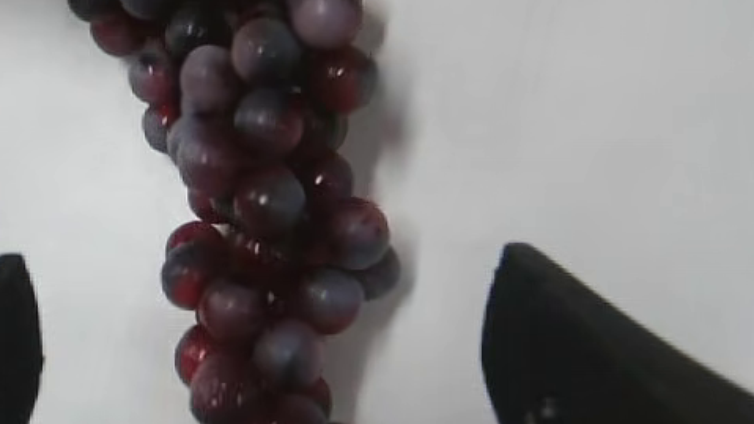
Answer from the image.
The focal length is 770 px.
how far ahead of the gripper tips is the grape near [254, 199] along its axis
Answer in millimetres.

The grape near [254, 199]: 73 millimetres.

